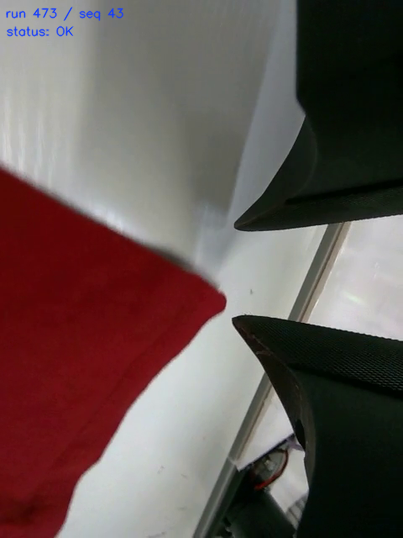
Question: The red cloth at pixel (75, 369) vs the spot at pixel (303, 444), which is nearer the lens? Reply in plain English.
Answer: Going with the spot at pixel (303, 444).

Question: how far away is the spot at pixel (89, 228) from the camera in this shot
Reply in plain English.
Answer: 4.7 inches or so.

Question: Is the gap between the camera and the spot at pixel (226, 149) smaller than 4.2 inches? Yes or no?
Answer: No

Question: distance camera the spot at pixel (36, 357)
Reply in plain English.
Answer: 5.1 inches from the camera.

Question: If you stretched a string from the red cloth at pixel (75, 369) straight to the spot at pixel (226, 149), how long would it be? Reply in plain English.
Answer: It comes to 4.6 inches.

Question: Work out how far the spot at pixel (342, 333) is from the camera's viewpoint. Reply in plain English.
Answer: Close to 4.6 inches.

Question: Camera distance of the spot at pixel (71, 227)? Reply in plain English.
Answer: 4.5 inches.

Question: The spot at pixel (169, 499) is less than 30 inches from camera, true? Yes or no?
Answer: Yes

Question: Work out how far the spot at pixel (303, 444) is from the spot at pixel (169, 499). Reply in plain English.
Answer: Just about 10.9 inches.

